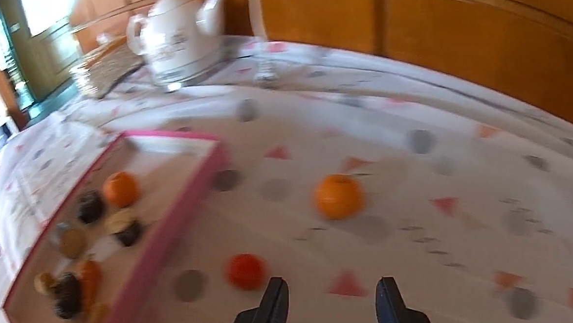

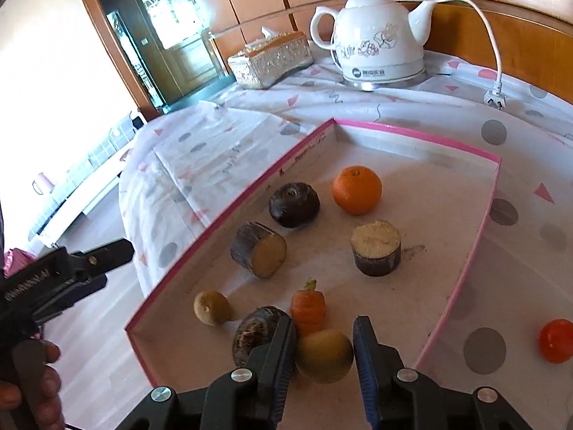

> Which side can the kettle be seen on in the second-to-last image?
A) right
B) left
B)
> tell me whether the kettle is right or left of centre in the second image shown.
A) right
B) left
A)
